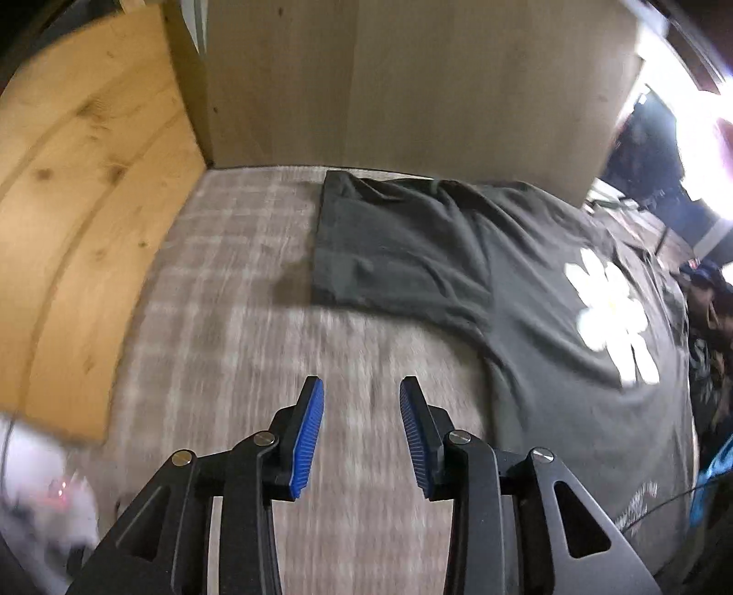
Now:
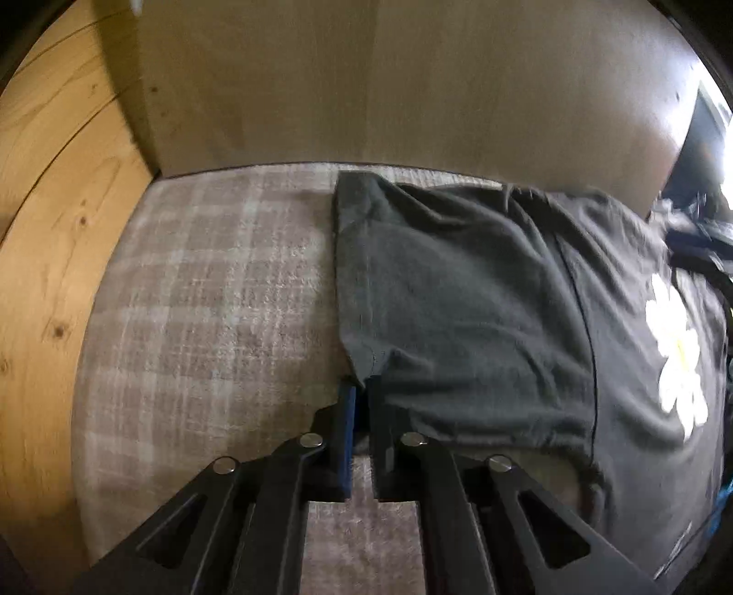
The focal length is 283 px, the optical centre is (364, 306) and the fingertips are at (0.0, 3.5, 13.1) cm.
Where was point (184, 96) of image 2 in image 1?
[231, 114]
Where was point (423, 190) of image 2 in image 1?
[378, 181]
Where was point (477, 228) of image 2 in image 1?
[405, 198]
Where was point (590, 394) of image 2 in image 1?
[483, 300]
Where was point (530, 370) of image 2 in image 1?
[433, 279]
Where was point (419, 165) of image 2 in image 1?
[381, 168]
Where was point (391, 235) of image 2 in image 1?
[353, 205]
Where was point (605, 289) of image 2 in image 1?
[514, 245]
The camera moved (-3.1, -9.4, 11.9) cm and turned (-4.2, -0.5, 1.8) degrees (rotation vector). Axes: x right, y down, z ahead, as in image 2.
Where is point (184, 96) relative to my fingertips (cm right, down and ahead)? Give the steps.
Same point in image 1: (231, 114)
Lens distortion: too large to triangulate
Estimated depth ≈ 13.7 cm
Right of the camera ≈ -13.9 cm
Down from the camera ≈ -16.2 cm
Offset = (right, down, depth) − fingertips = (-13.9, -16.2, 13.7) − (0.0, 3.5, 13.1) = (-13.9, -19.7, 0.6) cm
Is that point where the fingertips would close? no
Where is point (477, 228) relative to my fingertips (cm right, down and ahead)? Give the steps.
Same point in image 1: (405, 198)
Lens distortion: too large to triangulate
Estimated depth ≈ 18.4 cm
Right of the camera ≈ 8.0 cm
Down from the camera ≈ -5.6 cm
Offset = (right, down, depth) − fingertips = (8.0, -5.6, 18.4) − (0.0, 3.5, 13.1) = (8.0, -9.1, 5.3) cm
Is that point where the fingertips would close? no
